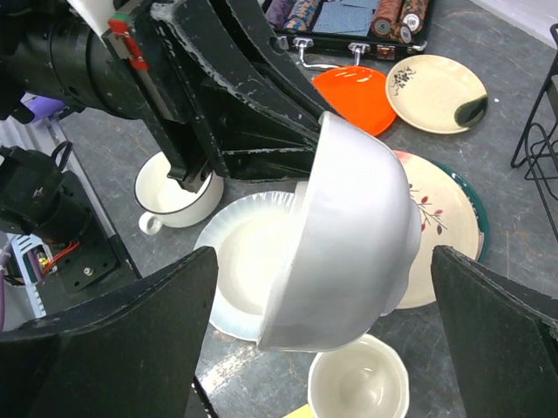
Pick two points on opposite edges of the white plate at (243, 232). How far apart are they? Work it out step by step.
True span ≈ 16.8 cm
Opposite edges: (214, 327), (258, 193)
Span in pixels = √((258 − 214)² + (327 − 193)²) = 141 px
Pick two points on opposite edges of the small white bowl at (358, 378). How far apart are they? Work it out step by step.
True span ≈ 8.0 cm
Opposite edges: (309, 376), (407, 376)
Span in pixels = 407 − 309 = 98 px
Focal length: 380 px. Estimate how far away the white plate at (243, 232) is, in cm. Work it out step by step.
Depth = focal length × true span ÷ span in pixels = 380 × 16.8 ÷ 141 = 45.3 cm
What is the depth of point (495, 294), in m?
0.094
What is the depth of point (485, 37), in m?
0.625
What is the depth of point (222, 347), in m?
0.434
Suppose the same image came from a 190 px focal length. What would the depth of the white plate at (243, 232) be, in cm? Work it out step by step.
Depth = focal length × true span ÷ span in pixels = 190 × 16.8 ÷ 141 = 22.6 cm
